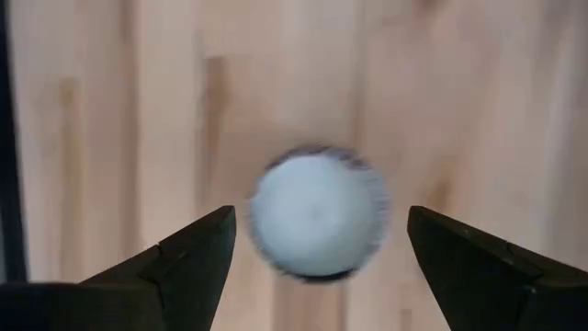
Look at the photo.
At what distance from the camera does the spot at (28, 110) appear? about 0.196 m
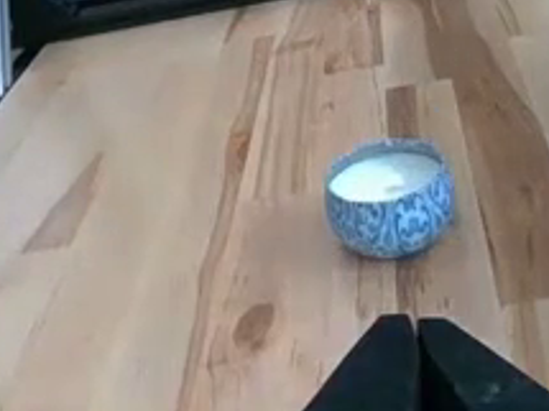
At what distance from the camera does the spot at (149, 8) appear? about 0.776 m
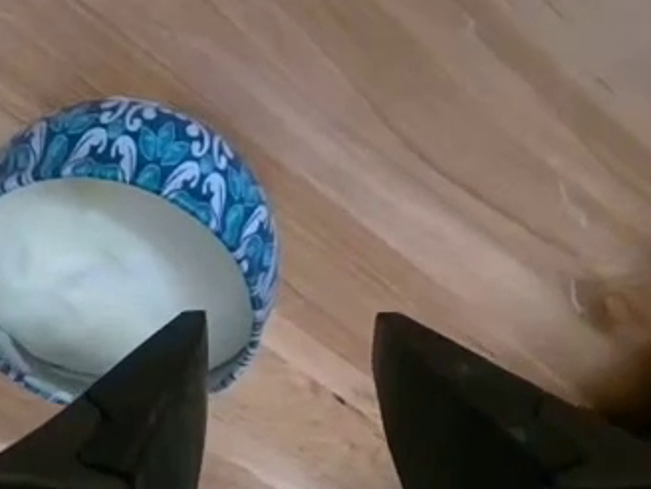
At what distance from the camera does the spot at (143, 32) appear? about 0.131 m
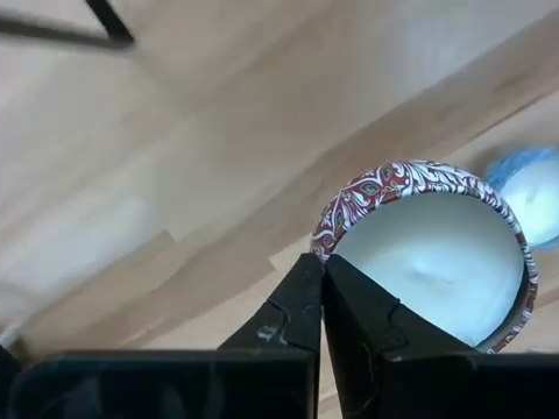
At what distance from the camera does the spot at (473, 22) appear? about 0.217 m
